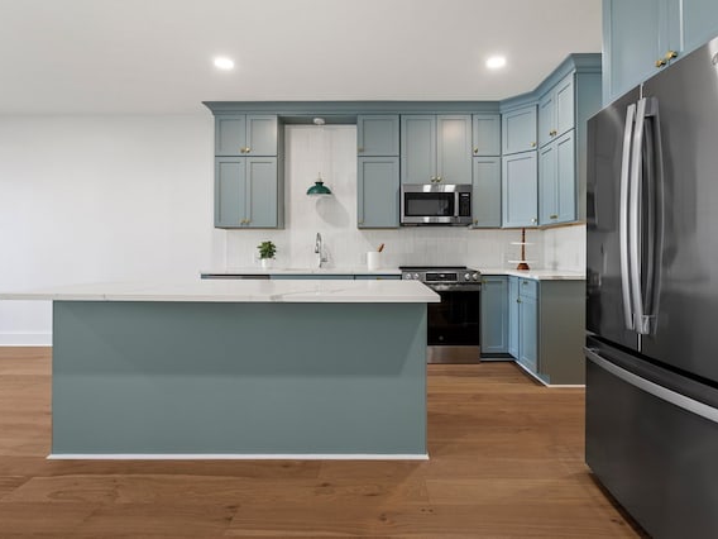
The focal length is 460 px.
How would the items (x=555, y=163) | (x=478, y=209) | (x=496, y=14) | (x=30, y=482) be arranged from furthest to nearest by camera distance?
(x=478, y=209) → (x=555, y=163) → (x=496, y=14) → (x=30, y=482)

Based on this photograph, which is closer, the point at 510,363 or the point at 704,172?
the point at 704,172

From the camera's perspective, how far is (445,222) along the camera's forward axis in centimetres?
468

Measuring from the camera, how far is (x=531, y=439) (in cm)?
257

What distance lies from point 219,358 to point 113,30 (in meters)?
2.52

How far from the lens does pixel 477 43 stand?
3.36 metres

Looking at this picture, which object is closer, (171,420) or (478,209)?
(171,420)

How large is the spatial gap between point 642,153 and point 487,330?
3.13 meters

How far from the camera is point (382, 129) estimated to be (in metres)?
4.73

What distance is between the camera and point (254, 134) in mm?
4792

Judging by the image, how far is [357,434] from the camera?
2.32 meters

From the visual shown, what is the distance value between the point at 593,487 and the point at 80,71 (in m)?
4.80

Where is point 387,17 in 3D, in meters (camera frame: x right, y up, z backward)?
(0.19, 1.65, -3.01)

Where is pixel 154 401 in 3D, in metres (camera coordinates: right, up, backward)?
(-1.02, -0.66, -2.35)

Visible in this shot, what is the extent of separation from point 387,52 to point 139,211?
3.42 metres

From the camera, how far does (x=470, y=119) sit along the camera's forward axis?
15.4 ft

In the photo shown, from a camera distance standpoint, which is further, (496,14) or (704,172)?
(496,14)

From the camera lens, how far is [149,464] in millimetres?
2296

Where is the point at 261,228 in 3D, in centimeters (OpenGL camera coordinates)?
(-104, 44, -494)

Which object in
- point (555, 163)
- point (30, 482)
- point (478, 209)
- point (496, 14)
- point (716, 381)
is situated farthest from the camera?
point (478, 209)

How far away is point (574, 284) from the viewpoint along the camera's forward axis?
3.63 metres

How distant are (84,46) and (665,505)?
4430mm

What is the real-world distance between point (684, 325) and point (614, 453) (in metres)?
0.74
